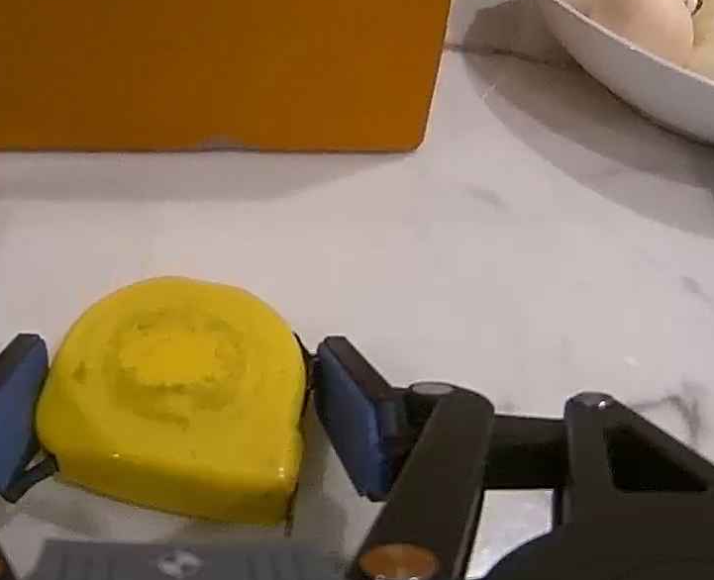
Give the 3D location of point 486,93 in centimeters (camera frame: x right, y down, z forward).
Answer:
(5.2, -7.4, 28.1)

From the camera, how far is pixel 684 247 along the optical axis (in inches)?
9.11

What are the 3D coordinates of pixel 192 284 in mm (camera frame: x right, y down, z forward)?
(-31, -1, 141)

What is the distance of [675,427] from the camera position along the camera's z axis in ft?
0.59

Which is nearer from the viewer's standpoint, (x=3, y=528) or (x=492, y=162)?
(x=3, y=528)

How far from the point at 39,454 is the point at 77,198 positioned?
10.7 cm

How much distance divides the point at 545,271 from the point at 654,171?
0.08 metres

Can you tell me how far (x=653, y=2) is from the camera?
24.5cm

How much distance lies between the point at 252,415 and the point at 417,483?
0.172 feet

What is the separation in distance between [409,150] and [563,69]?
0.10 metres

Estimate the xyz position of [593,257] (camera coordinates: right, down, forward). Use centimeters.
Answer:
(7.3, -0.8, 22.2)

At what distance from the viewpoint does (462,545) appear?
0.07 meters

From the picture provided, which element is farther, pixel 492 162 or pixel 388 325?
pixel 492 162

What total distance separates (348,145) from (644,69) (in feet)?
0.35

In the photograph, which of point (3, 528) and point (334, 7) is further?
point (334, 7)

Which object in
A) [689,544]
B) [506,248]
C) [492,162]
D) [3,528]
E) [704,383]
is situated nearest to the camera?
[689,544]

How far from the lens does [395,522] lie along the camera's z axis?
0.235ft

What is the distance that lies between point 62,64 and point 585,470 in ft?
0.60

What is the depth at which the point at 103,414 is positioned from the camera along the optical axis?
4.78 inches

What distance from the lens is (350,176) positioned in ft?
0.76

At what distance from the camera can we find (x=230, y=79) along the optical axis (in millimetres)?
211

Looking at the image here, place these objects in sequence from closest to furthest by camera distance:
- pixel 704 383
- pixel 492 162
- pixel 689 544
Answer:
pixel 689 544 → pixel 704 383 → pixel 492 162

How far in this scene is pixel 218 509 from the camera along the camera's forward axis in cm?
12.4
